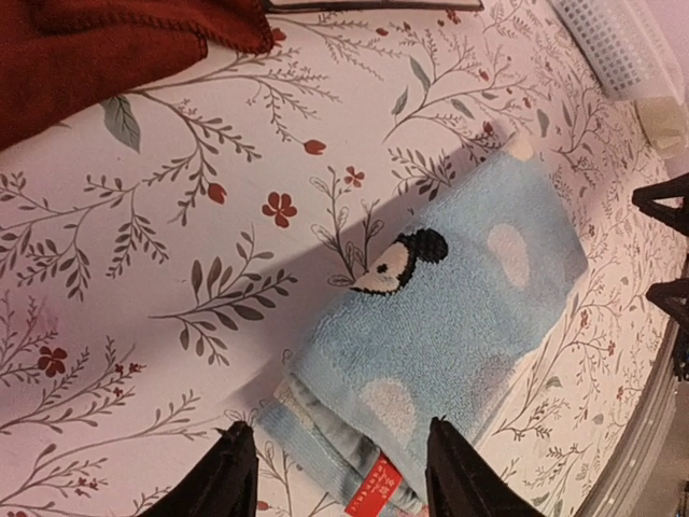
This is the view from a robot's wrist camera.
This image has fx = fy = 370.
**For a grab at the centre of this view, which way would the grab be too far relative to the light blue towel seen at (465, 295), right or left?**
left

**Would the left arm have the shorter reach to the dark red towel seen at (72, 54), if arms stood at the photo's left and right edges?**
yes

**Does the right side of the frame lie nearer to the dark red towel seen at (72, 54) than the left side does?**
no

